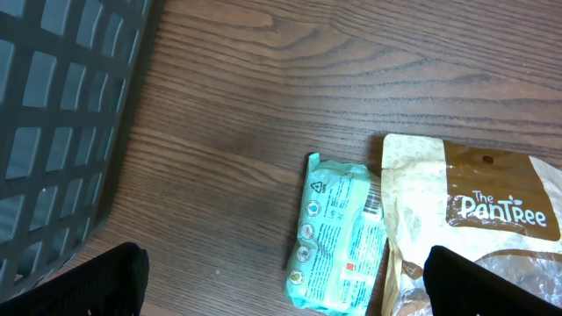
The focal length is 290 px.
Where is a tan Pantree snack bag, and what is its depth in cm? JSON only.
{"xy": [472, 197], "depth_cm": 19.3}
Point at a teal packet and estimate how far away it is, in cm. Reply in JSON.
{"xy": [335, 262], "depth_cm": 22.6}
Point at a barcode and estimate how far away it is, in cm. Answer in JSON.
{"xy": [373, 209], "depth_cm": 22.7}
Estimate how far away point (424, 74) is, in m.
0.236
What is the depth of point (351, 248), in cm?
22.7
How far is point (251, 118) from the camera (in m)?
0.249
